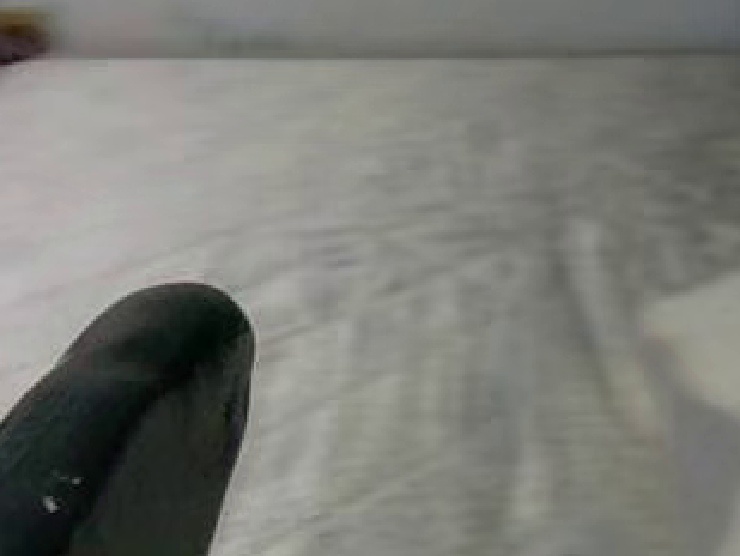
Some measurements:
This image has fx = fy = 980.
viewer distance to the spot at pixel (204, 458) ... 9 centimetres.
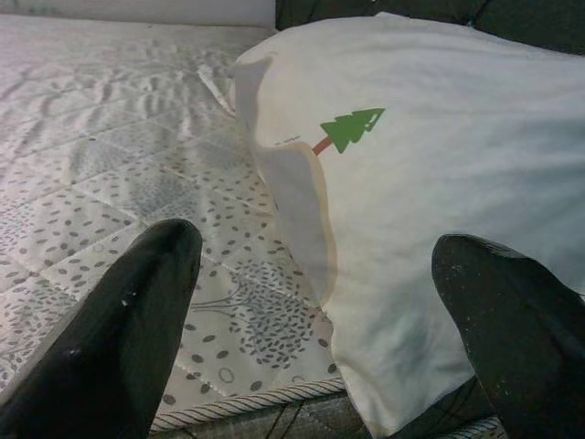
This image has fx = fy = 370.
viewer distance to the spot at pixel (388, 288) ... 21 centimetres.
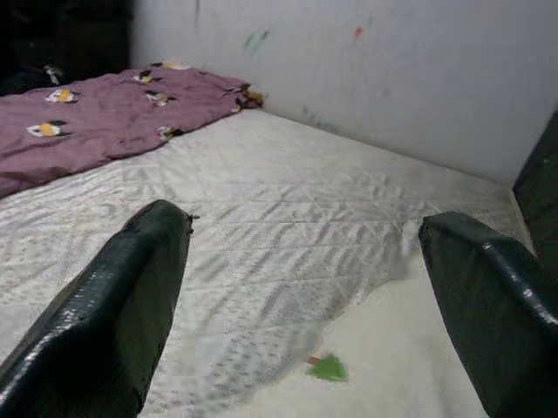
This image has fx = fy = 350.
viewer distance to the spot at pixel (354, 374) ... 36 centimetres.
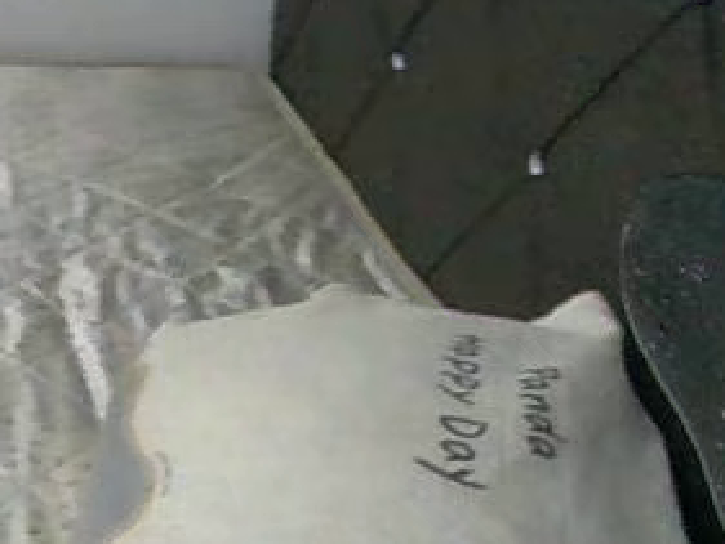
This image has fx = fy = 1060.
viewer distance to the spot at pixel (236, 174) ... 110 centimetres.
